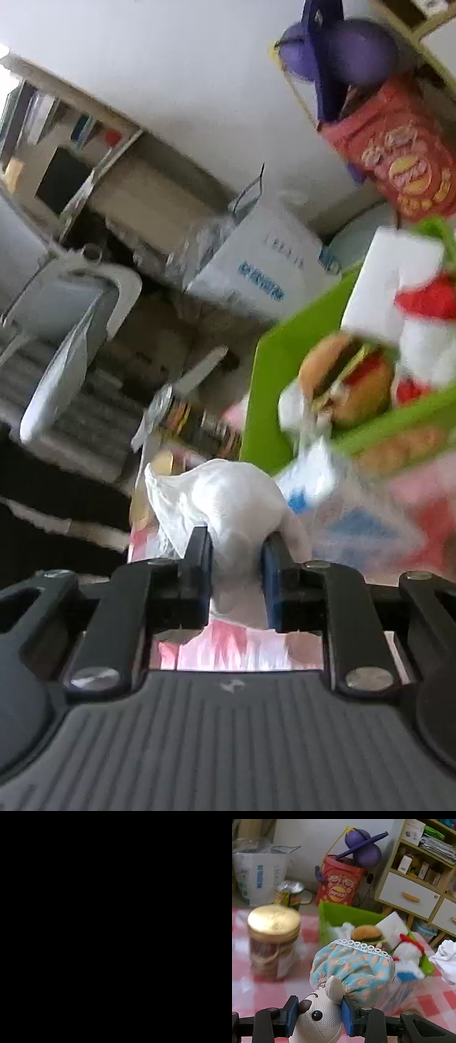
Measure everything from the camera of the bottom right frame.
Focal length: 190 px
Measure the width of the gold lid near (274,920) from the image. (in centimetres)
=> About 7.9 centimetres
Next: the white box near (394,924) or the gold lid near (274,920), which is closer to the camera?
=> The gold lid
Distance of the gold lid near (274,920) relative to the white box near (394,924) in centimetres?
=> About 30.8 centimetres
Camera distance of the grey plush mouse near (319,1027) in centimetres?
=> About 12.5 centimetres
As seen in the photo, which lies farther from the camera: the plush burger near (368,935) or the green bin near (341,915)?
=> The green bin
